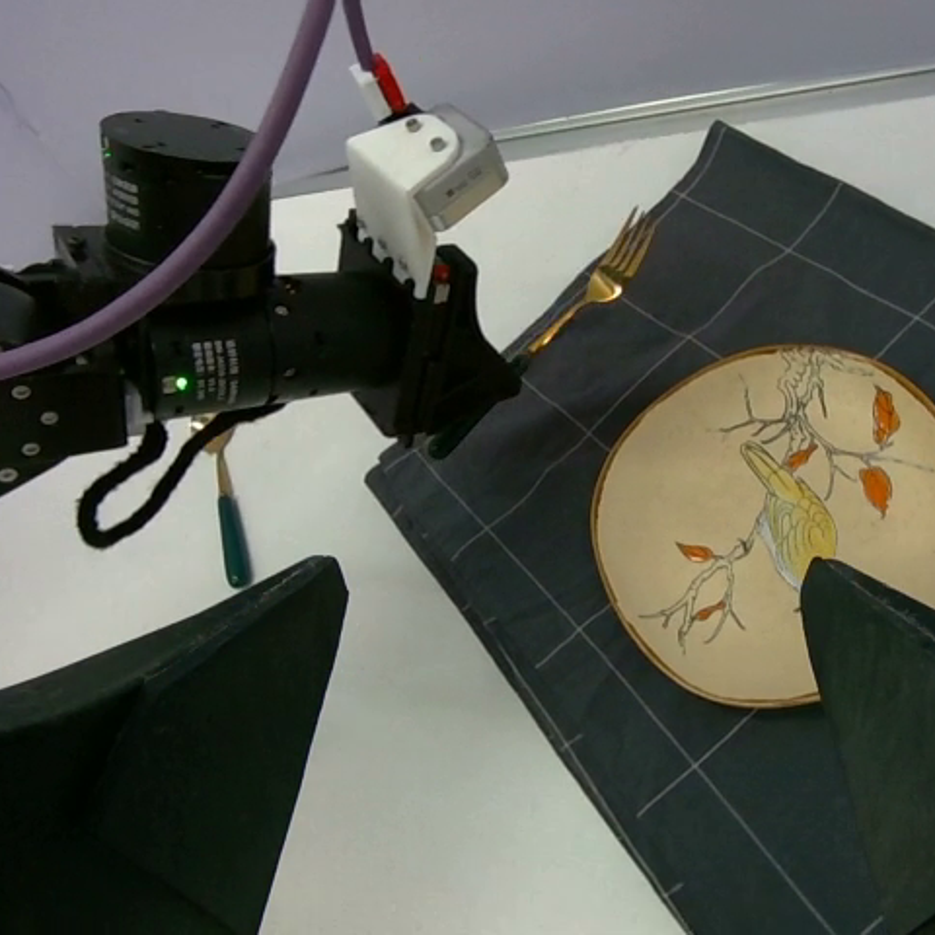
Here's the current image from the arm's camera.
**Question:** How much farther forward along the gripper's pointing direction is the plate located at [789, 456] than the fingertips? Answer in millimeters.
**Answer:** 201 mm

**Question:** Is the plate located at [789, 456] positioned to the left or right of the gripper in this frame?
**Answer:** right

